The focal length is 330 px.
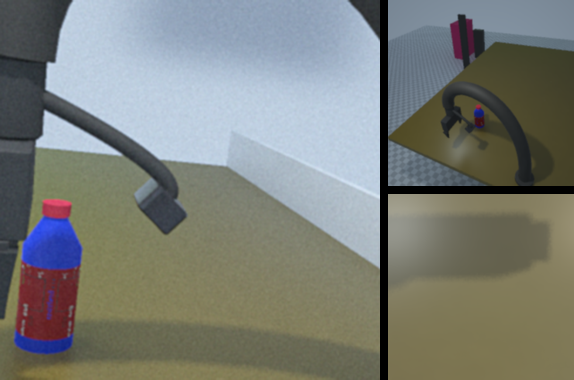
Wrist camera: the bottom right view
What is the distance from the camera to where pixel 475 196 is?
0.687ft

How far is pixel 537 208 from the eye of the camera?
20.8 centimetres

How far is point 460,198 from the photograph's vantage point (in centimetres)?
21.1

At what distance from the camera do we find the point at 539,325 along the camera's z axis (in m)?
0.266
